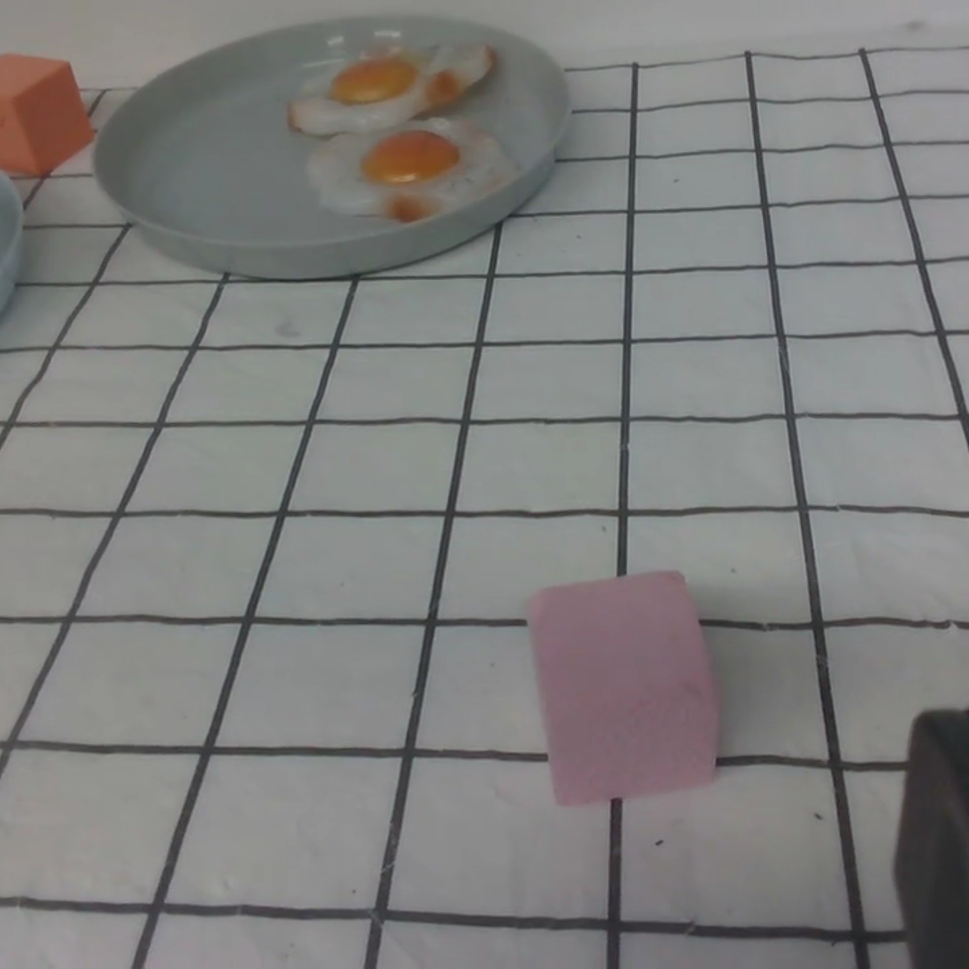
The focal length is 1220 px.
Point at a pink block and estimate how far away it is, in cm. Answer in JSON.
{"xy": [619, 648], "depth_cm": 25.2}
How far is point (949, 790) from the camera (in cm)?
9.6
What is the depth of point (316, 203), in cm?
46.8
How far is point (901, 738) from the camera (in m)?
0.27
